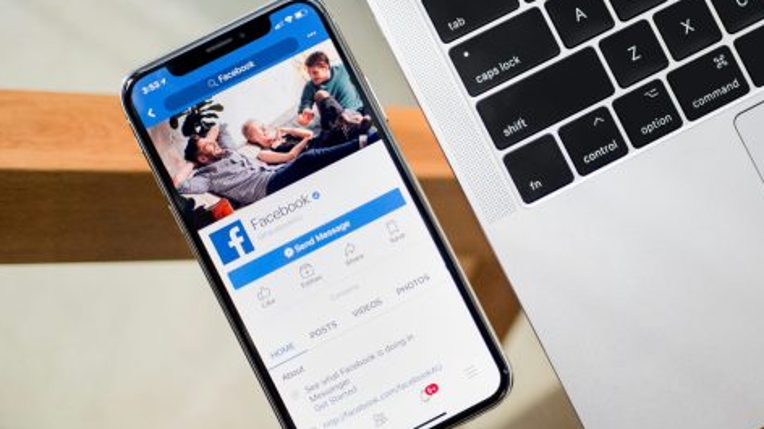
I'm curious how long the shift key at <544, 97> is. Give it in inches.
The estimate for the length of the shift key at <544, 97> is 1.6 inches.

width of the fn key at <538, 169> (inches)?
Edge to edge, the fn key at <538, 169> spans 0.7 inches.

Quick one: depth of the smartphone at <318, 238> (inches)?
The distance between the lens and the smartphone at <318, 238> is 17.7 inches.

